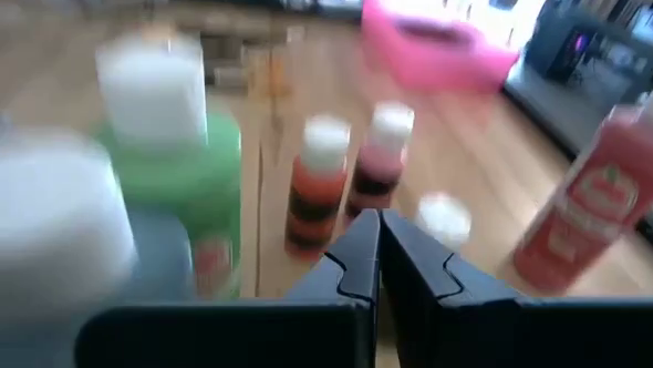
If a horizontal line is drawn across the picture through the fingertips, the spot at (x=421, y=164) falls above it.
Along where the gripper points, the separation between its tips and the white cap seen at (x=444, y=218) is 51 mm.
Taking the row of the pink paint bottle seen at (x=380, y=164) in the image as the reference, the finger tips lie below it.
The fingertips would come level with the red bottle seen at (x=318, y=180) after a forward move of 95 mm.
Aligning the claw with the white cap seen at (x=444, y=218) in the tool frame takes 32 mm to the right and 26 mm down.
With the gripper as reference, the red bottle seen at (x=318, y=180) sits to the left.
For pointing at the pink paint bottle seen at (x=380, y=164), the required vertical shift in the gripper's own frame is down.
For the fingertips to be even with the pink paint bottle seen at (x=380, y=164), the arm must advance 127 mm.
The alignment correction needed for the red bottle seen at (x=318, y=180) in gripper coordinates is 30 mm to the left and 25 mm down.
